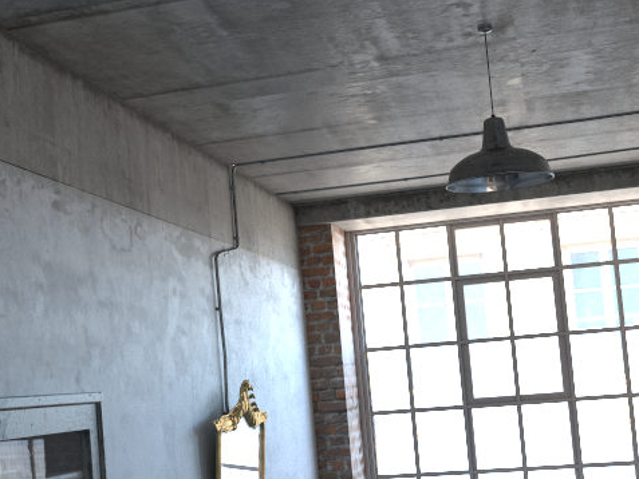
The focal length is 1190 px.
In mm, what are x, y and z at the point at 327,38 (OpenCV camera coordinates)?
(34, -955, 5710)

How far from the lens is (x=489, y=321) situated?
11.1 meters

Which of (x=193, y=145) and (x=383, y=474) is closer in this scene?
(x=193, y=145)

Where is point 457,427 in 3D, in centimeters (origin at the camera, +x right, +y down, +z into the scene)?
(128, 175, 1109)

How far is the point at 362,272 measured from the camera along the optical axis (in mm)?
11418

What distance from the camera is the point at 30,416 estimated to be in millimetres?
3578

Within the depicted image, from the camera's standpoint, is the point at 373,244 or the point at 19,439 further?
the point at 373,244

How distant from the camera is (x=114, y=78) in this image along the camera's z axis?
19.8 feet

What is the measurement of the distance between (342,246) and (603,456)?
3.03 metres

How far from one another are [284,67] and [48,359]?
2.00 m

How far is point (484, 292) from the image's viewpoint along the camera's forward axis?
36.7ft

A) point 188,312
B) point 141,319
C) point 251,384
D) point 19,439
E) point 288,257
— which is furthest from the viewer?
point 288,257

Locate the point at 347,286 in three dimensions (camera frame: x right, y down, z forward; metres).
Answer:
(0.26, 0.45, 11.25)

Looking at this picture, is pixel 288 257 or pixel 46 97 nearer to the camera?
pixel 46 97

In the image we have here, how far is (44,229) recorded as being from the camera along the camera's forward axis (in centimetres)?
528

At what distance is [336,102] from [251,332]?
2.34 meters

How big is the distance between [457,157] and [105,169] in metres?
3.70

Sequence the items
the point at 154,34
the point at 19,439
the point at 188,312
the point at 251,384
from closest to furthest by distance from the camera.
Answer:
the point at 19,439 → the point at 154,34 → the point at 188,312 → the point at 251,384

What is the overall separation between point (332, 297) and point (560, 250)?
85.0 inches

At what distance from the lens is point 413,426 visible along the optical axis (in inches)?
439

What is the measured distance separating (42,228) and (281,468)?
14.6ft

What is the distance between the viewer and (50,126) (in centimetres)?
547

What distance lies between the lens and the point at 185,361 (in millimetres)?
7084
